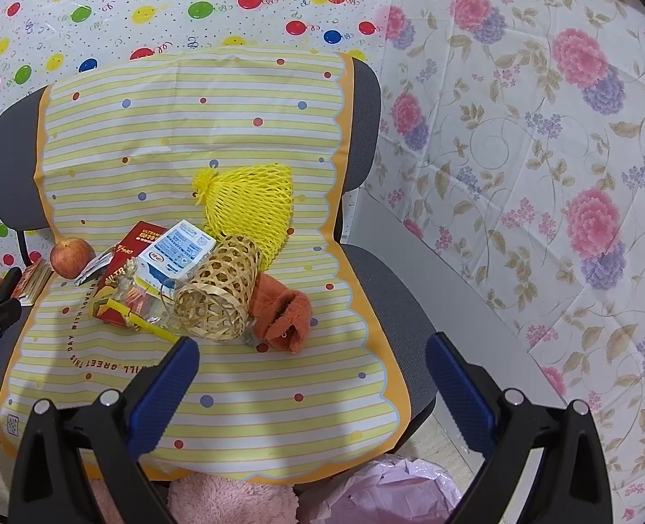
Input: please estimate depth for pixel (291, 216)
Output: 503 mm
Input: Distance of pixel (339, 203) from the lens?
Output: 520 mm
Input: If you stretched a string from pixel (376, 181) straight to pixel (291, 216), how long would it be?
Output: 380 mm
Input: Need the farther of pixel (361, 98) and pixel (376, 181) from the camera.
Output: pixel (376, 181)
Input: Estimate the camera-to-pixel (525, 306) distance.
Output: 428 mm
